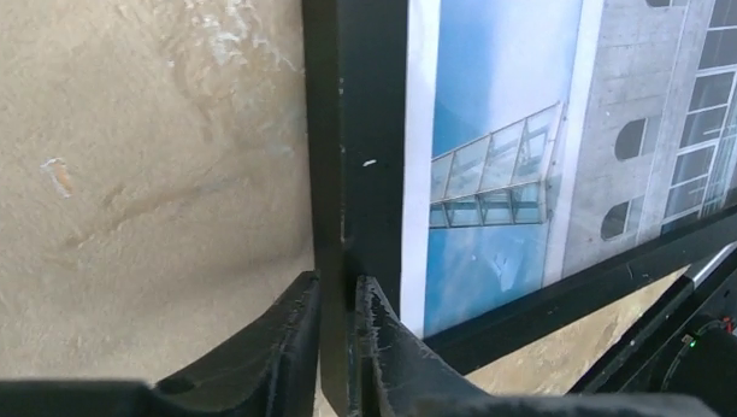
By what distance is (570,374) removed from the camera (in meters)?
0.279

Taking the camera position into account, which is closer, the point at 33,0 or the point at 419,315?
the point at 33,0

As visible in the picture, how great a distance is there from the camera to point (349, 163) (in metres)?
0.132

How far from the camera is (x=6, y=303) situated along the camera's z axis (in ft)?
0.388

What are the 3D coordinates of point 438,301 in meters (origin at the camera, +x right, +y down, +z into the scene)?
(0.024, 0.032, 0.177)

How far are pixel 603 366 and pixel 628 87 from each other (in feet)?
0.576

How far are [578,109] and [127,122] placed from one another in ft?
0.481

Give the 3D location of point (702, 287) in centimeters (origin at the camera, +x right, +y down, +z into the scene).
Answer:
(21.5, 5.1, 33.2)

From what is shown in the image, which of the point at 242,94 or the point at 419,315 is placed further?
the point at 419,315

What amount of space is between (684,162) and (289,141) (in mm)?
197

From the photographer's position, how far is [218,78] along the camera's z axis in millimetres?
125

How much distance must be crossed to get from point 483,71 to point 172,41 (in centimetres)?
8.6

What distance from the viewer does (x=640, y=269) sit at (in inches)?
9.47

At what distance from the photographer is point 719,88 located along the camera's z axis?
235mm

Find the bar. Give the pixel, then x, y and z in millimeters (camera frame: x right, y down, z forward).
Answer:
(360,86), at (-2, -30, 125)

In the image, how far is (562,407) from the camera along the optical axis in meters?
0.033

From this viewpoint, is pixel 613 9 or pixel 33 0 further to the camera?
pixel 613 9

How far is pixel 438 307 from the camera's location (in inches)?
7.03
